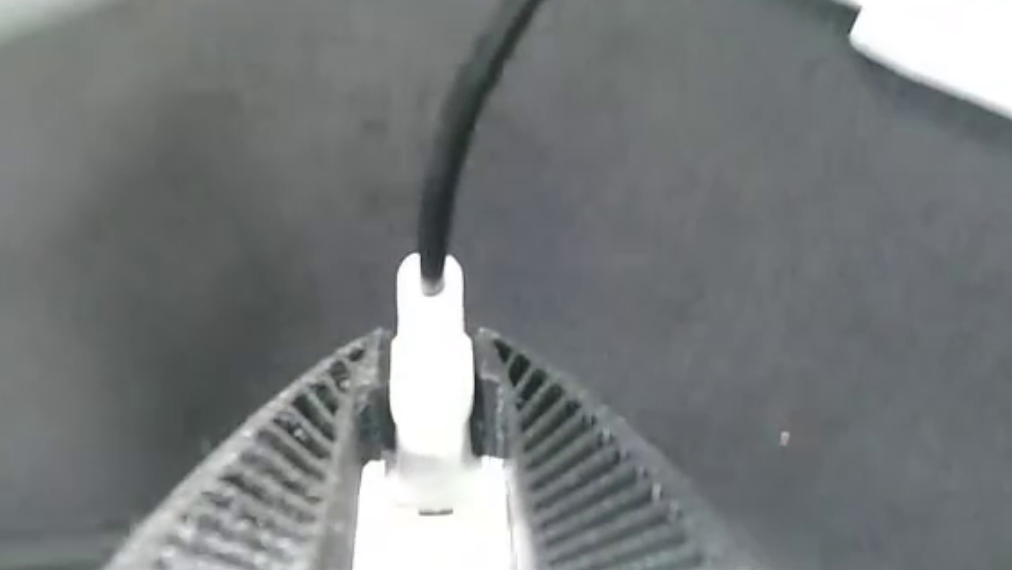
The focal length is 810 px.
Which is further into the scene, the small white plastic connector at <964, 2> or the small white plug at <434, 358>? That would be the small white plastic connector.
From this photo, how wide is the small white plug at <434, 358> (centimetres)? Around 1.2 cm, I'd say.
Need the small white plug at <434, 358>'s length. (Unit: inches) Around 1.4 in, longest side.
